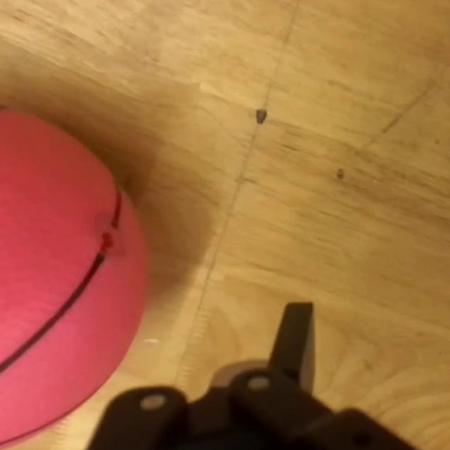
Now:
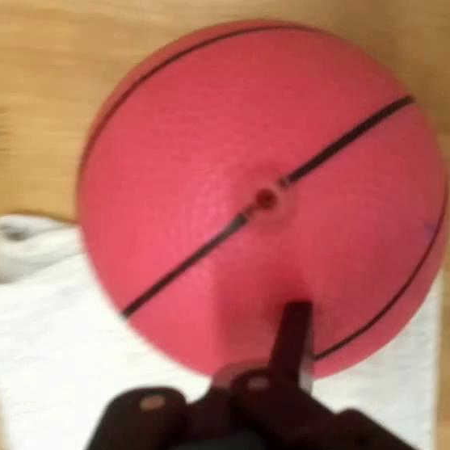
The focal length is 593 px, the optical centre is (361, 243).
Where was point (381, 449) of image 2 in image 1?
on the gripper
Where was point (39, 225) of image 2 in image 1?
out of view
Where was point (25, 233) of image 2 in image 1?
out of view
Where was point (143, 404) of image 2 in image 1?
on the gripper
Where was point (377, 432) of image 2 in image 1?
on the gripper
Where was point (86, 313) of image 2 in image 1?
out of view
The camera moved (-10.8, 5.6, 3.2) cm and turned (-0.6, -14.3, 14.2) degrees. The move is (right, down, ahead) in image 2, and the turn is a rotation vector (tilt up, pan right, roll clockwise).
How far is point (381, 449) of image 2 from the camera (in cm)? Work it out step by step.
Same point in image 1: it moves with the camera, so can't triangulate
Estimated depth: about 8.9 cm
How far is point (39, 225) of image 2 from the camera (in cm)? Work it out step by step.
Same point in image 1: out of view, so can't triangulate
Estimated depth: about 26.3 cm
